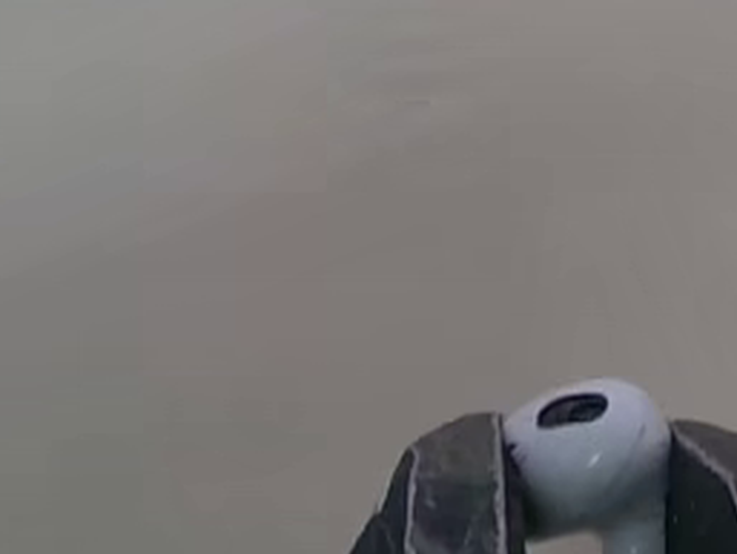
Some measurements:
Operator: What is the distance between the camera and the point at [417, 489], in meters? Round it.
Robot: about 0.08 m
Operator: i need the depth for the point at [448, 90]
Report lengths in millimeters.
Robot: about 161 mm
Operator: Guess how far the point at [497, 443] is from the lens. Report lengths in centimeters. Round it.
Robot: about 9 cm
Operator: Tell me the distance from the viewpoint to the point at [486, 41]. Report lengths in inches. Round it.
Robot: about 7 in
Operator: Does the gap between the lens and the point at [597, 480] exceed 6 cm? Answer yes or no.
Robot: yes
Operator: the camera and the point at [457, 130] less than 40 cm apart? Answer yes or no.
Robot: yes
